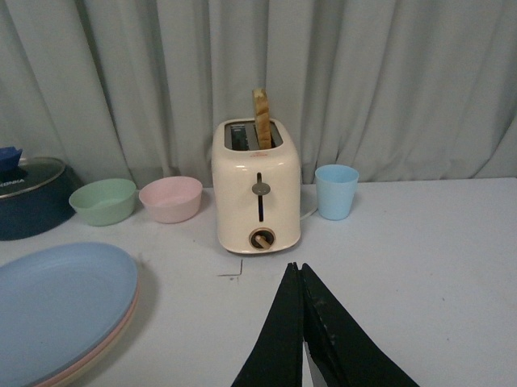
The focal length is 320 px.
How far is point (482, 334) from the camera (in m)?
0.378
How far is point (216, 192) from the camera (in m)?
0.472
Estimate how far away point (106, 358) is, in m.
0.363
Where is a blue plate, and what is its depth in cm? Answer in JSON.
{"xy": [67, 294], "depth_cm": 44.3}
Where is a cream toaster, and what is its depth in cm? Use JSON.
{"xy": [257, 181], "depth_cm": 42.7}
